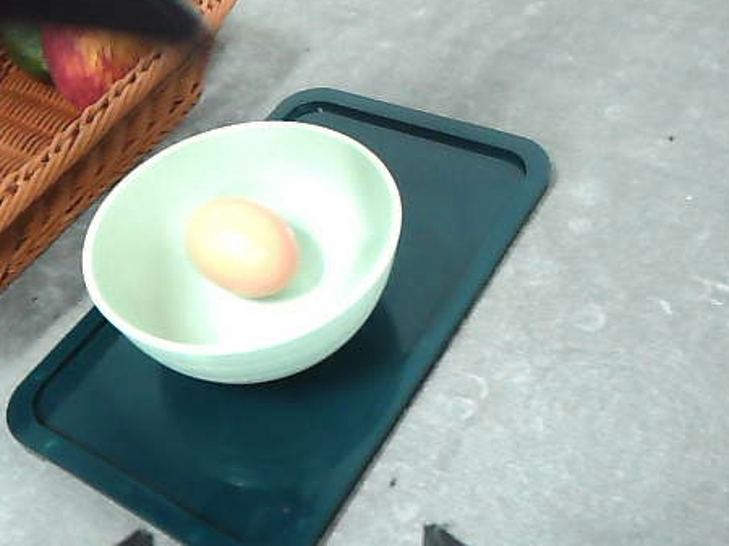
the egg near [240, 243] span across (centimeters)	5.8
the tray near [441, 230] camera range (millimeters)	364
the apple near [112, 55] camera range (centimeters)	39.2
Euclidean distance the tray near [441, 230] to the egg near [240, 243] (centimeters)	10.4
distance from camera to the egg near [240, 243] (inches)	12.9
